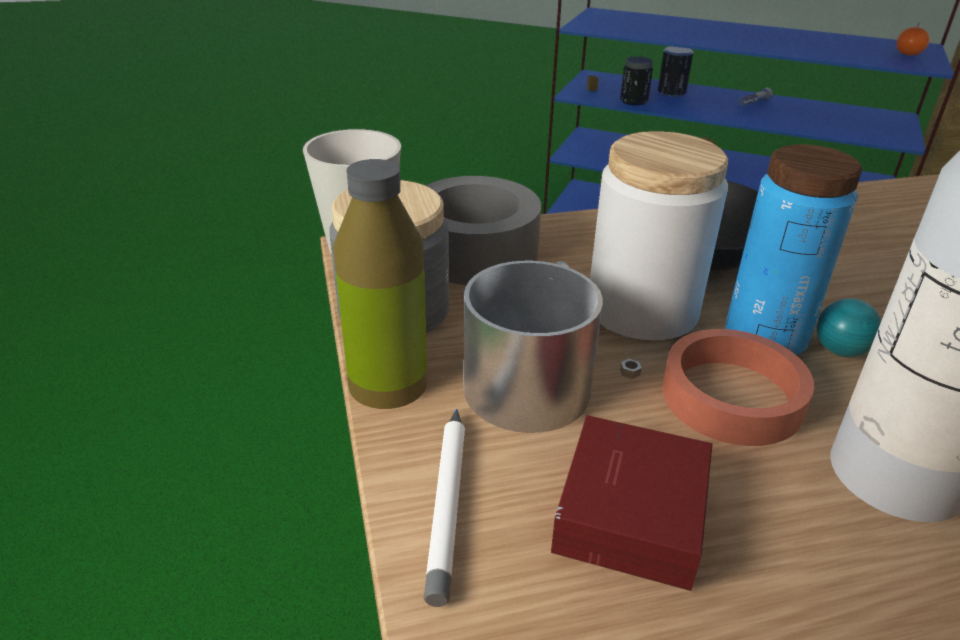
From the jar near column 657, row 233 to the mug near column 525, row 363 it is 5.4 inches.
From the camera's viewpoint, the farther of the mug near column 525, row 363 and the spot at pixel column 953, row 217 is the mug near column 525, row 363.
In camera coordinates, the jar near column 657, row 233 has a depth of 19.7 inches.
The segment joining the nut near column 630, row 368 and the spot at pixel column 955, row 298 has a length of 8.6 inches.
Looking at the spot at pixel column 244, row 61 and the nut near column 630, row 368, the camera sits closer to the nut near column 630, row 368.
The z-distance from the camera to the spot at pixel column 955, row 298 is 13.9 inches.
